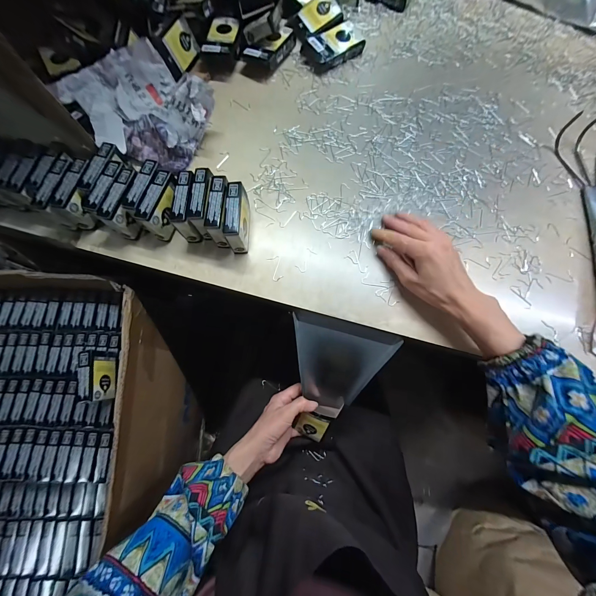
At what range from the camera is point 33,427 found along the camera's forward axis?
1.329 feet

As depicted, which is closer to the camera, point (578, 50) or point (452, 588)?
point (578, 50)

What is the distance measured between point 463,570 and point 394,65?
121.8 cm

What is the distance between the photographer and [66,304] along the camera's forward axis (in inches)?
17.61

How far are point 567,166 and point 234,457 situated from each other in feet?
2.117

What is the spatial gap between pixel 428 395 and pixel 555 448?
2.773 ft

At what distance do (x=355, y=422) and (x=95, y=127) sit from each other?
2.044 ft

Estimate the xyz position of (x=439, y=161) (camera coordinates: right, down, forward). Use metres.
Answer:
(0.218, -0.211, 0.408)

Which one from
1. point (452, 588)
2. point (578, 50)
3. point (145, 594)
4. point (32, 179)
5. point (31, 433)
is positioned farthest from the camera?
point (452, 588)

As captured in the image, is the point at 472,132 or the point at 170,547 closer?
the point at 170,547

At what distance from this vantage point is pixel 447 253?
30.6 cm

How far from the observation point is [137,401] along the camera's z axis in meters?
0.394

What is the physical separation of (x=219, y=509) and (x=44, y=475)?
0.299m

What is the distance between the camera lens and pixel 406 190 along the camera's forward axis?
394 mm

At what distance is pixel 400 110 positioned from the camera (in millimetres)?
434

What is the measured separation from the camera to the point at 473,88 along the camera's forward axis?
0.445 meters

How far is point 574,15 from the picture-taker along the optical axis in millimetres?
473

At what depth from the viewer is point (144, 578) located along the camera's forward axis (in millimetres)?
265

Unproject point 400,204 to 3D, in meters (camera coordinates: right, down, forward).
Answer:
(0.150, -0.136, 0.387)

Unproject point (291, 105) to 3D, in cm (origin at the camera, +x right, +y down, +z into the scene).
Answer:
(-1.0, -31.7, 43.7)

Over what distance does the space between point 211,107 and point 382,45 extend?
339 mm

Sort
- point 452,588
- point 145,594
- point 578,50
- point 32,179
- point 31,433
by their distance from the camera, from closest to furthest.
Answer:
point 145,594 → point 32,179 → point 31,433 → point 578,50 → point 452,588

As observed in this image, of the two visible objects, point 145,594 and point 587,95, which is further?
point 587,95
